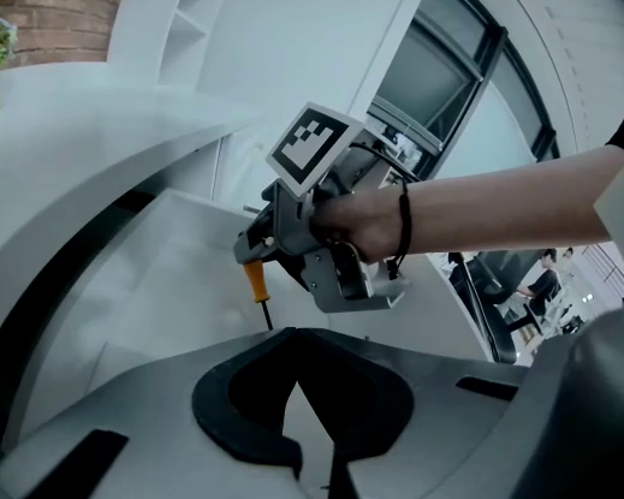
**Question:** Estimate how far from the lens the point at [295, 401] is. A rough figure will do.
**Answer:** 7 inches

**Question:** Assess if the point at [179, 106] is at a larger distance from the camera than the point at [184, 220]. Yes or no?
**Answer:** no

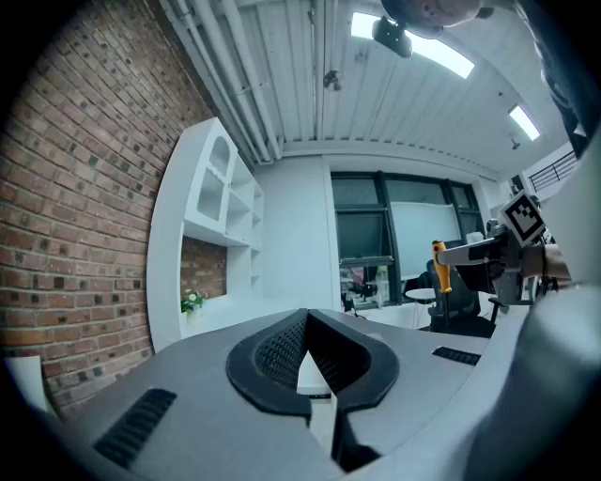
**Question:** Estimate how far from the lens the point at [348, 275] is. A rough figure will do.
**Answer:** 80 inches

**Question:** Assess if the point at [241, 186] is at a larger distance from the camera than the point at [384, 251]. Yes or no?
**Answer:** no

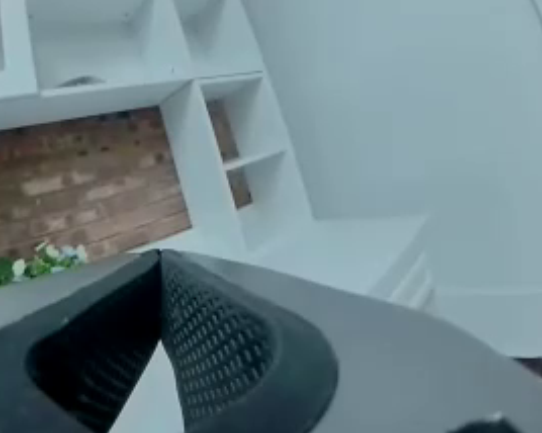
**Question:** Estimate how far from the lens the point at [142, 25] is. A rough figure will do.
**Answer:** 30 inches

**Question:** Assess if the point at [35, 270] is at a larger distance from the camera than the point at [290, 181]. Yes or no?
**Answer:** no

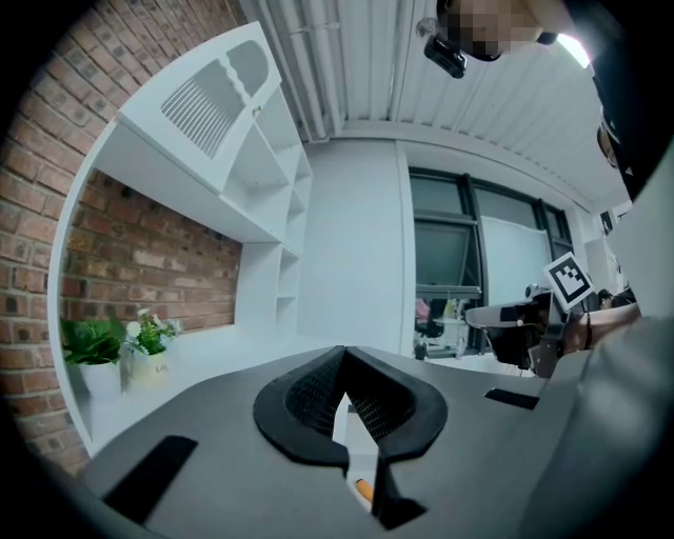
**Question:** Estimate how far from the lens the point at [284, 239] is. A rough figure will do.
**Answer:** 30 inches

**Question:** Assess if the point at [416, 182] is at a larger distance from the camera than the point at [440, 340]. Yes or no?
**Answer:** yes

